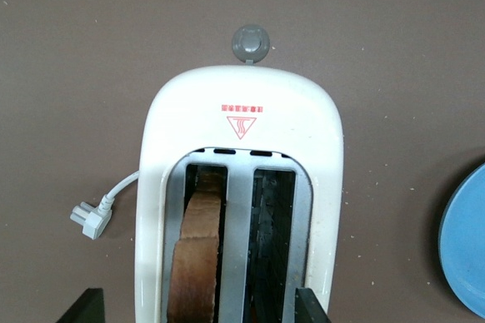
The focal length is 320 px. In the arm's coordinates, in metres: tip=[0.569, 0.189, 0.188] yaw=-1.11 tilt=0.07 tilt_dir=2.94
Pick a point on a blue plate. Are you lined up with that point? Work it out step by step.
Blue plate: at (462, 237)
Spot straight below the gripper: (200, 294)
Offset right in the image ~ 0.265 m
Offset up in the image ~ -0.041 m (measured parallel to the ground, though from here the point appears above the landing spot)
Image right, in the arm's axes = (cos(yaw), sin(yaw)) = (cos(-1.11), sin(-1.11)) = (0.445, -0.896)
Image up, in the arm's axes = (-sin(yaw), cos(yaw)) = (0.896, 0.445)
Move = offset right * image right + offset up * image up = 0.265 * (0.445, -0.896) + (-0.041) * (0.896, 0.445) = (0.081, -0.256) m
New position = tip + move = (0.569, 0.189) + (0.081, -0.256) = (0.650, -0.067) m
Distance to move = sqrt(0.081**2 + (-0.256)**2) = 0.269 m
Lined up (within 0.02 m)? 0.269 >= 0.02, so no
